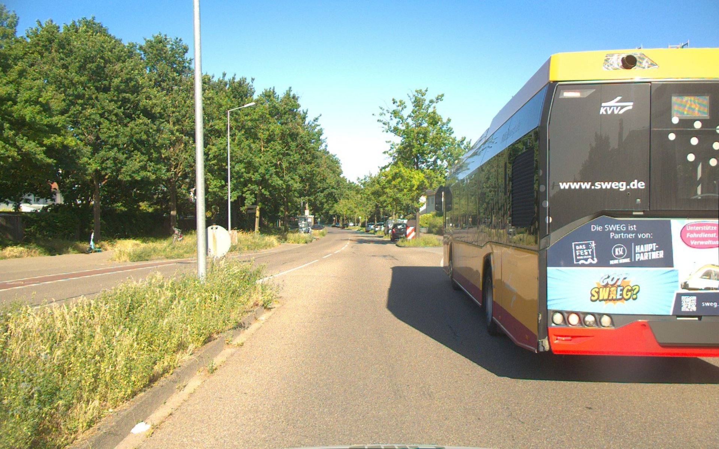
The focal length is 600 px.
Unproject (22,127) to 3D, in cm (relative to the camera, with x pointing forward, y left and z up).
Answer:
(2966, 1683, 439)

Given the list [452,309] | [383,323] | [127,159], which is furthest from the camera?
[127,159]

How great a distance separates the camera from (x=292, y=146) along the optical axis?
42620mm

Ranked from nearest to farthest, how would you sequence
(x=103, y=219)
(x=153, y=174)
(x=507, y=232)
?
1. (x=507, y=232)
2. (x=153, y=174)
3. (x=103, y=219)

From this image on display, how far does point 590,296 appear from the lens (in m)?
5.22

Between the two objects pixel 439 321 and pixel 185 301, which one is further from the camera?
pixel 439 321

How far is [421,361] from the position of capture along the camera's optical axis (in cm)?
687

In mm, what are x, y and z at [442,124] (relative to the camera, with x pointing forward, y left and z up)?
(41071, -5227, 6230)

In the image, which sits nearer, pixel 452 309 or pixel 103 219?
pixel 452 309

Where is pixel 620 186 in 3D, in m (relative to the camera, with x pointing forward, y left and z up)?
(5.17, -2.18, 0.28)

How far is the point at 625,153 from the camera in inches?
203

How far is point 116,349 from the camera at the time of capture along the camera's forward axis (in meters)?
5.39

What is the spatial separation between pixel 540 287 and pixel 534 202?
3.08 feet

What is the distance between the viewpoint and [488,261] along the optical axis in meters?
8.94

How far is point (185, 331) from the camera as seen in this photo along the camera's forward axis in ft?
19.2

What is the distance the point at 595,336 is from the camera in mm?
5202

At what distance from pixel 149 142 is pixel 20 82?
12653 mm

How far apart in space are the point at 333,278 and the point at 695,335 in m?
12.6

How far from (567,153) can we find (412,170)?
120 feet

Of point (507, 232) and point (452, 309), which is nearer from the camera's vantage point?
point (507, 232)

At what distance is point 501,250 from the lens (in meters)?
7.75

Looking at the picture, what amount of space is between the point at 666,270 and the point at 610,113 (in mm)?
1361

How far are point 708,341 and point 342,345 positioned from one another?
164 inches
